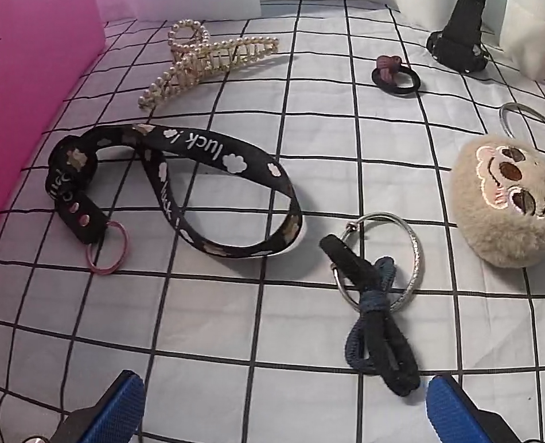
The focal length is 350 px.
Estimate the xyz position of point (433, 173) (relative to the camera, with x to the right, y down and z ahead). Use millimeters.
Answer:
(94, -31, 190)

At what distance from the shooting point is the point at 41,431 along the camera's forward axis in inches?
4.94

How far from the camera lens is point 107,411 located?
77 millimetres

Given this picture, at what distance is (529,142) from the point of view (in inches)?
8.12

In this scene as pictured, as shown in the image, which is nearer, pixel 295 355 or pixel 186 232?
pixel 295 355

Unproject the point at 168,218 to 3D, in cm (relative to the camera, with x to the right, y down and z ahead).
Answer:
(-5.4, -0.2, 17.9)

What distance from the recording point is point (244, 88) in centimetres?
24.1

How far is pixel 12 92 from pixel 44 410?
20.9 cm

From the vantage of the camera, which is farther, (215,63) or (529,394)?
(215,63)

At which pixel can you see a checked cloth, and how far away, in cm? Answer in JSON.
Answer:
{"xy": [229, 351], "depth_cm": 14.5}

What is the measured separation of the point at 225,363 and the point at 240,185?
96 millimetres

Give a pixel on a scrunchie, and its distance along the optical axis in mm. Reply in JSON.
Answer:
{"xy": [396, 78], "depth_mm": 239}

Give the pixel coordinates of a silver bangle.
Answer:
[413, 259]

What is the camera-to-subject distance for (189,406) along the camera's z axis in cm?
13.3

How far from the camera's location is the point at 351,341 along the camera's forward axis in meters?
0.141

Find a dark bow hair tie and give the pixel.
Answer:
(378, 334)

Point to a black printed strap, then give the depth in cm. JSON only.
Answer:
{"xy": [183, 179], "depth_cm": 19.9}

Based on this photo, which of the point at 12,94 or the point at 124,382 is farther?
the point at 12,94

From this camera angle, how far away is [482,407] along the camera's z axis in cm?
12.1

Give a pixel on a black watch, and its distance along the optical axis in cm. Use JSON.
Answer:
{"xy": [464, 30], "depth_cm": 21.4}

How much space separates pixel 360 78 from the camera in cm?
24.1

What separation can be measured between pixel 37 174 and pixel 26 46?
0.327 feet

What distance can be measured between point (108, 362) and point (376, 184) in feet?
0.547
